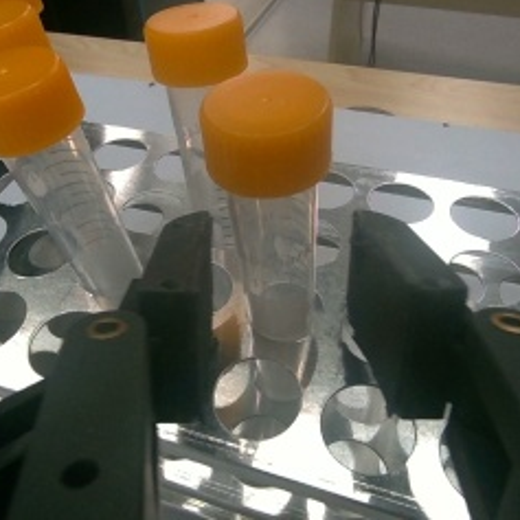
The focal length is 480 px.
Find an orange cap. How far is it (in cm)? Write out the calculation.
Location: (194, 31)
Endpoints: (149, 51), (245, 38)
Apparent size = sqrt((245 - 149)^2 + (51 - 38)^2) = 97 px
True size ≈ 2.0 cm
Distance from the camera = focal length * true size / apparent size = 480 * 2.0 / 97 = 9.9 cm
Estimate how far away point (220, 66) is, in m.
0.100
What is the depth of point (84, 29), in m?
1.327
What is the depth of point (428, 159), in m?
0.277
